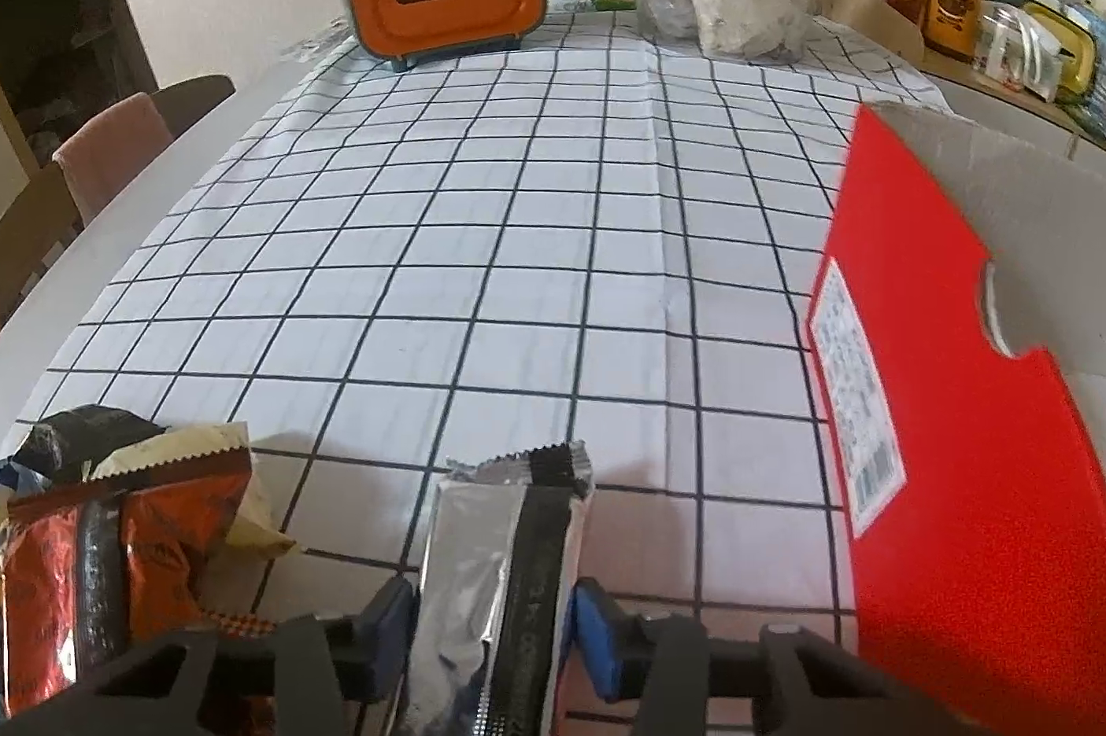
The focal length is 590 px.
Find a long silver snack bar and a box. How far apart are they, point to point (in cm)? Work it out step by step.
Long silver snack bar: at (508, 520), depth ≈ 13.9 cm
Box: at (971, 328), depth ≈ 10.2 cm
Gap across the image ≈ 11.9 cm
Depth gap = 13.9 − 10.2 = 3.7 cm
Total distance = √(gap across the image² + depth gap²) = √(11.9² + 3.7²) = 12.5 cm
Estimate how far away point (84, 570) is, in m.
0.119
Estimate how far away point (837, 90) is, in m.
0.408
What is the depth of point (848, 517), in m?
0.178
